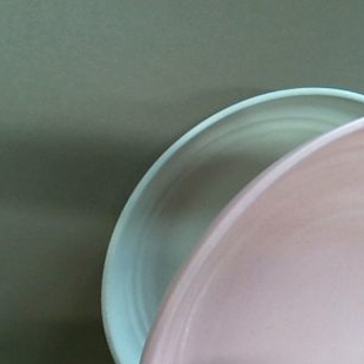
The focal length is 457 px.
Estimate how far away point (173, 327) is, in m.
0.140
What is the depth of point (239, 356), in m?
0.166
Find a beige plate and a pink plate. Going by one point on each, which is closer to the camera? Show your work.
Beige plate: at (185, 216), depth ≈ 22.3 cm
Pink plate: at (356, 316), depth ≈ 17.7 cm
Depths: 17.7 < 22.3
Closer: pink plate
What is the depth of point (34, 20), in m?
0.194
